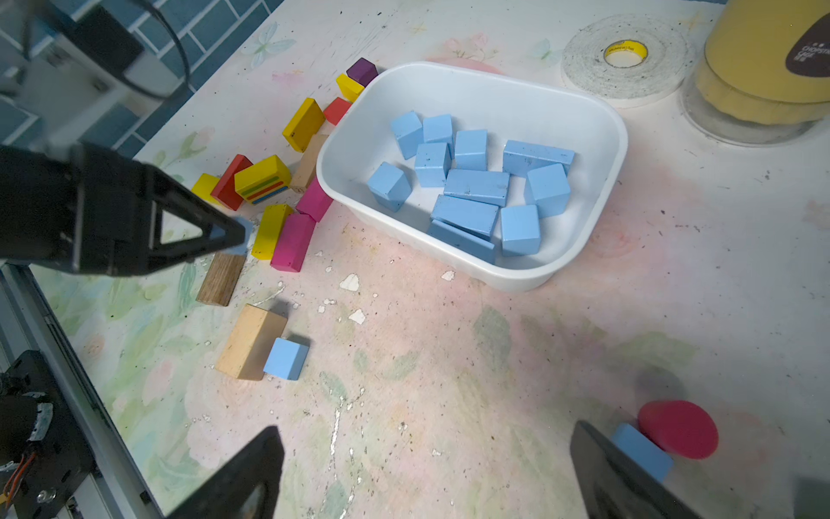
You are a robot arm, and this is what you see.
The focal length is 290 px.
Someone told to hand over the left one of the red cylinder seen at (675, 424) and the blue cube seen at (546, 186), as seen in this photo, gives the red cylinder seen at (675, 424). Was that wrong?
yes

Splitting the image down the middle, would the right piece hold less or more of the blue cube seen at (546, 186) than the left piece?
more

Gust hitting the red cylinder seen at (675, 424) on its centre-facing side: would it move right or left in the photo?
right

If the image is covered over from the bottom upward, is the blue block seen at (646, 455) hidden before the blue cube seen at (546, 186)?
yes

